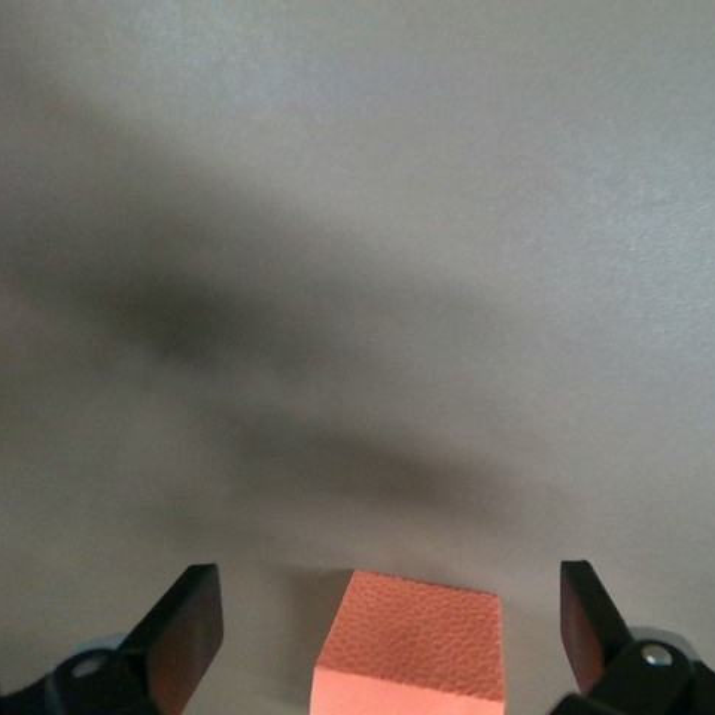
Q: how far are the fingertips from the orange cube at [411, 642] (mm)?
=> 46
